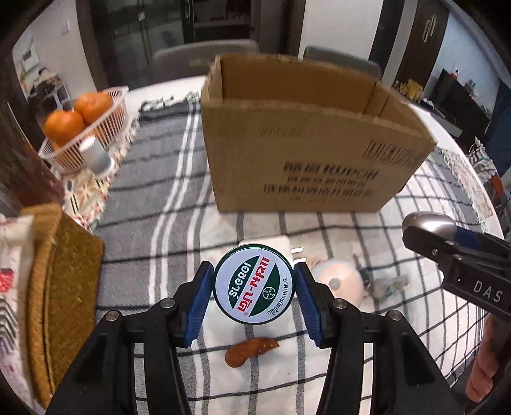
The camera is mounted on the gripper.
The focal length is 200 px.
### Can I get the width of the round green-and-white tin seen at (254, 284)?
approximately 1.8 inches

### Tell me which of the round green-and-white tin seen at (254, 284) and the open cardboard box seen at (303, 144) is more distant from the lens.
the open cardboard box

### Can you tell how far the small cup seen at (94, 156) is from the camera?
approximately 9.3 inches

